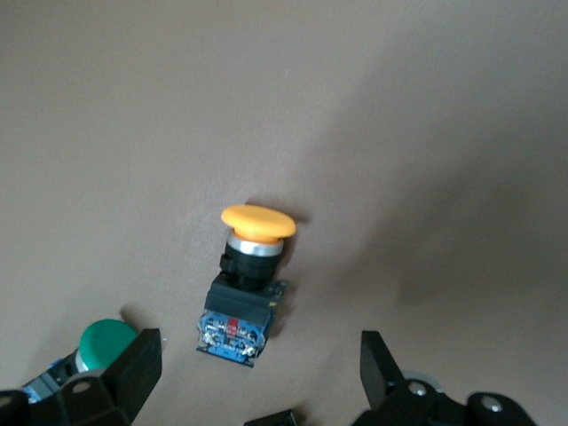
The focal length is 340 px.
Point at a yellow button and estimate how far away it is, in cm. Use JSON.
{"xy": [257, 224], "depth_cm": 16.6}
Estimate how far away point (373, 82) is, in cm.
18.3
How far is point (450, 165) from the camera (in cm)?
18.0
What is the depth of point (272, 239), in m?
0.172
